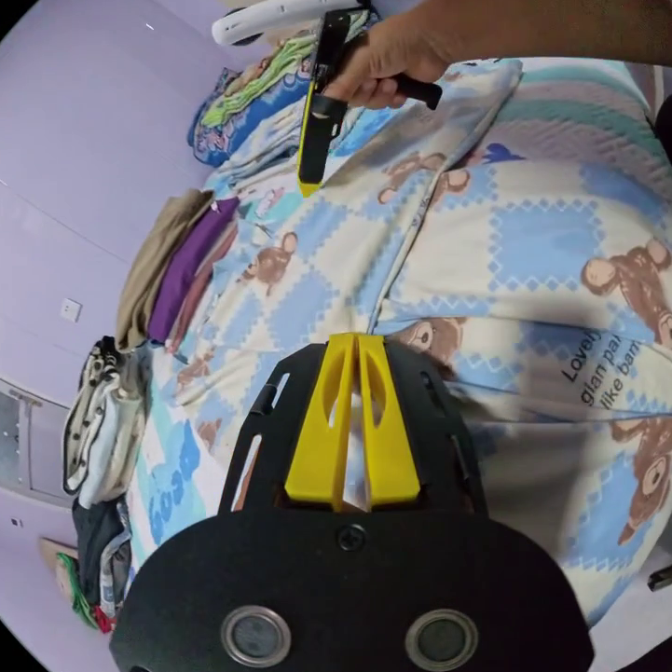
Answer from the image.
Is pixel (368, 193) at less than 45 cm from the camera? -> Yes.
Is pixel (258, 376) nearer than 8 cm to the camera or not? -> No.
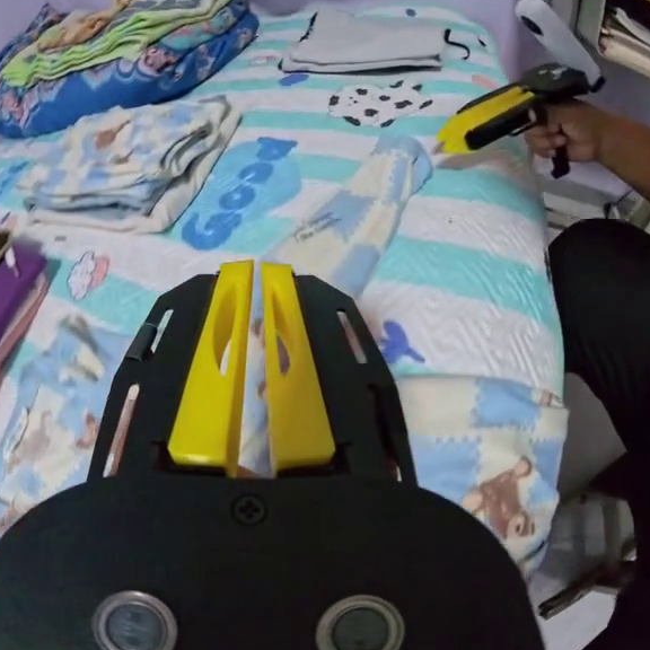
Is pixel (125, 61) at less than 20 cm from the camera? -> No.
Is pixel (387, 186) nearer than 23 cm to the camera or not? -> No.
